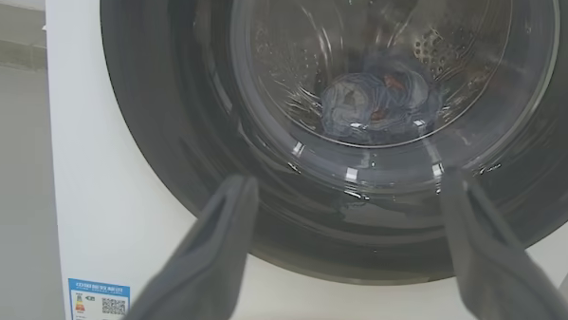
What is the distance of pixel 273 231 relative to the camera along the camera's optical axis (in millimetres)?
455

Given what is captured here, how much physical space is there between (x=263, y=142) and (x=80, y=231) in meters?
0.219

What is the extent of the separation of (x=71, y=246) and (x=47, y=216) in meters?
0.304

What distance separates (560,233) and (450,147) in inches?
6.43

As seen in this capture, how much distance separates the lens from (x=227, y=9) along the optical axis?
15.31 inches

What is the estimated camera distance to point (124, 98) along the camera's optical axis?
1.313ft

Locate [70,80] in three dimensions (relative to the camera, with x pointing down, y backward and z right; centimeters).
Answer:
(-7.1, -42.9, -18.4)

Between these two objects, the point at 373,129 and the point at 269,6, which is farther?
the point at 373,129

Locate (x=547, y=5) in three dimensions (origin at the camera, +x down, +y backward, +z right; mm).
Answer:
(-129, -348, 223)

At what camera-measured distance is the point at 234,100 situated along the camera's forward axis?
0.428 m

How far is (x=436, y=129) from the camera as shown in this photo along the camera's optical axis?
484mm

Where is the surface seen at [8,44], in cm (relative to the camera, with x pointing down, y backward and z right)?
(-26.4, -111.1, -61.8)

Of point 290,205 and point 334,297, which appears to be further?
point 334,297

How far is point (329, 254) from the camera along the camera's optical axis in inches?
18.20

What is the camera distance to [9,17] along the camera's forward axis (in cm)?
118.4

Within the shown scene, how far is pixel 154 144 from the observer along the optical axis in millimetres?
421

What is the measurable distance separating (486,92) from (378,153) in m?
0.133

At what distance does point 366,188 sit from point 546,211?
174mm

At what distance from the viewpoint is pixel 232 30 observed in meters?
0.402

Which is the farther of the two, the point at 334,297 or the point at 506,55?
the point at 334,297

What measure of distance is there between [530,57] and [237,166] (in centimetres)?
28.6
